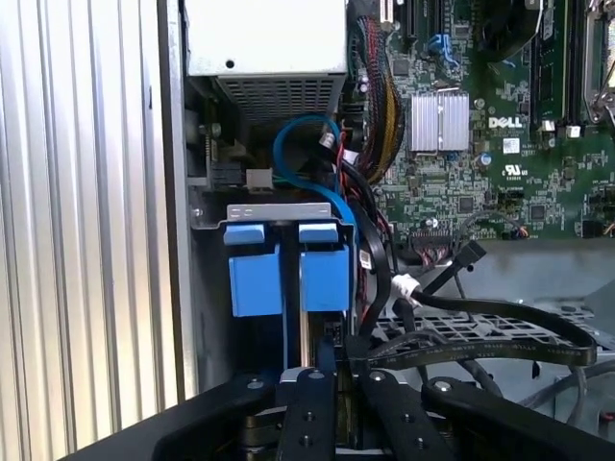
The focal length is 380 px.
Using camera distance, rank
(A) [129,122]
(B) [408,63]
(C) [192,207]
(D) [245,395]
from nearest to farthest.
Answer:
(D) [245,395]
(C) [192,207]
(B) [408,63]
(A) [129,122]

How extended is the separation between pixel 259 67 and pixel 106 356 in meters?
0.29

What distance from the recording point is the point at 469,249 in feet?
0.90

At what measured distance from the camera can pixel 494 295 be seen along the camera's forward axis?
318 mm

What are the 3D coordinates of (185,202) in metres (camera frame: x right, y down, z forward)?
(-0.047, -0.013, 0.147)

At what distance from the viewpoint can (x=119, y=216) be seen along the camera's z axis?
12.34 inches

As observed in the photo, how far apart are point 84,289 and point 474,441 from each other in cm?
32.0

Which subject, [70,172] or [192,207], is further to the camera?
[70,172]

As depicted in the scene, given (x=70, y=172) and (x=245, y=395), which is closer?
(x=245, y=395)

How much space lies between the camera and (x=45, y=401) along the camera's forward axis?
12.73 inches

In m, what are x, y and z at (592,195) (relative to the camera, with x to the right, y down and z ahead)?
(0.227, -0.031, 0.300)

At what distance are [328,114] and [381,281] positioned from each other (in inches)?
3.74

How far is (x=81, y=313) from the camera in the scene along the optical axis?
0.32 metres

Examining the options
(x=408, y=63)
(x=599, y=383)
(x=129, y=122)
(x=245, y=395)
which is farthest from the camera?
(x=129, y=122)

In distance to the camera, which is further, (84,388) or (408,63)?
(84,388)

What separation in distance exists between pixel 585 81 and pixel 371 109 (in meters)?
0.19

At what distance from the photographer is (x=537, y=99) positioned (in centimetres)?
28.4

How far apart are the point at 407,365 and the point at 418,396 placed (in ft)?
0.22

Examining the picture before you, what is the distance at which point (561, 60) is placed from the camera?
0.861ft

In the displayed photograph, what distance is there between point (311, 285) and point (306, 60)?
9.1cm

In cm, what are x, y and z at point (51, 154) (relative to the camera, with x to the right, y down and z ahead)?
(-21.1, -6.6, 30.9)

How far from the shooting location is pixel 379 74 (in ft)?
0.70

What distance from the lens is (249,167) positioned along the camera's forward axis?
21.9cm
